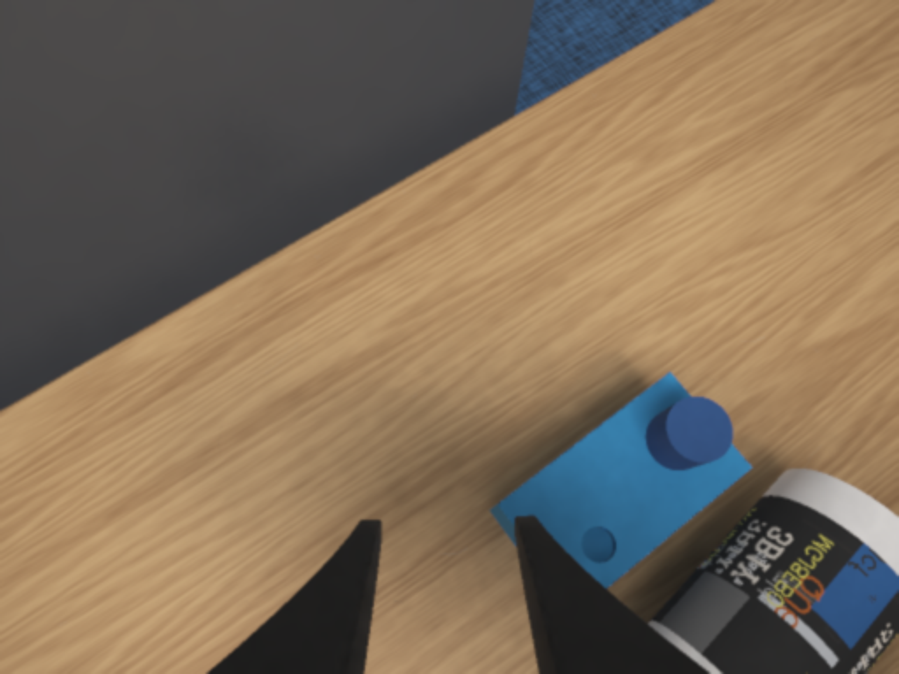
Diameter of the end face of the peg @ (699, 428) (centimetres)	2.3
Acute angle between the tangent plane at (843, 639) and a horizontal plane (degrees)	15
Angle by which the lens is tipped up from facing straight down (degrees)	18
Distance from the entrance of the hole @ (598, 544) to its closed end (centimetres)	0.5
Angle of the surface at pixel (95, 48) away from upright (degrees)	0
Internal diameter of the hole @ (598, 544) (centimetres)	1.3
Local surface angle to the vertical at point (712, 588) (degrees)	25
